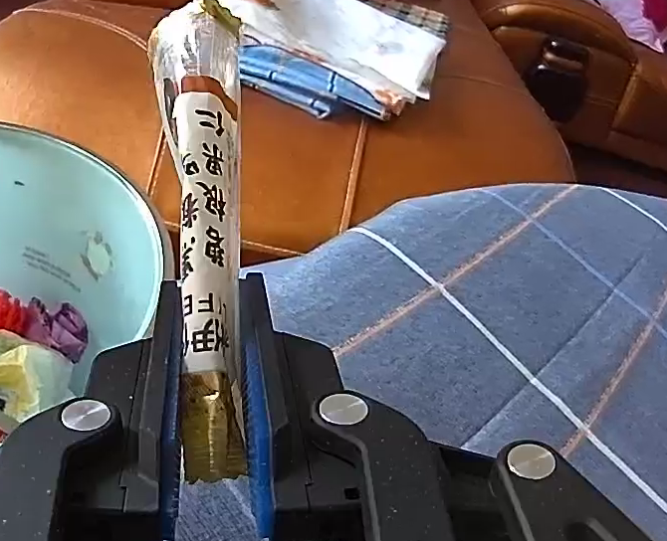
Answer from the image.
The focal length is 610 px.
viewer distance to the long snack wrapper at (x=204, y=207) ... 11.0 cm
depth at the spot at (x=225, y=536) ... 16.0 cm
the spot at (x=125, y=474) compared to the blue plaid cloth at (x=558, y=384), nearer ... the spot at (x=125, y=474)
nearest to cam (the spot at (x=301, y=530)|the spot at (x=379, y=71)) ... the spot at (x=301, y=530)
nearer to lens (the spot at (x=453, y=309) / the spot at (x=102, y=139)) ... the spot at (x=453, y=309)
sensor-to-spot at (x=303, y=317) distance ... 23.4 cm
